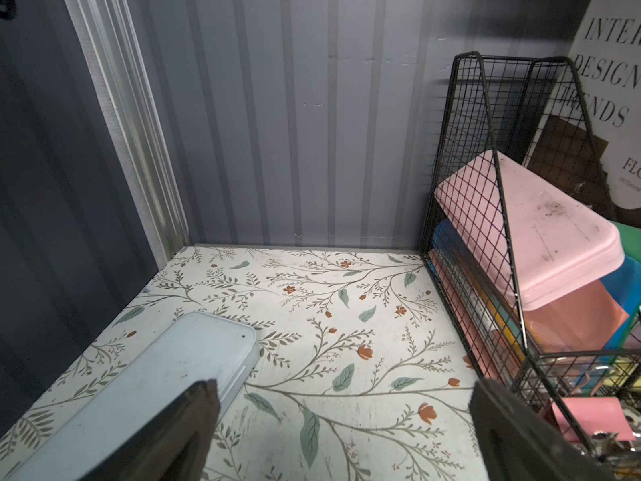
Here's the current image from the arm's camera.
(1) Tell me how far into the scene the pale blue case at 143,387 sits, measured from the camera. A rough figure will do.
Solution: 9 in
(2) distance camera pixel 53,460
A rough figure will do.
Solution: 7 in
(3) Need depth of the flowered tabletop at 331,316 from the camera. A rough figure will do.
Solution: 12 in
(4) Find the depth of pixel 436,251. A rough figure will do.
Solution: 15 in
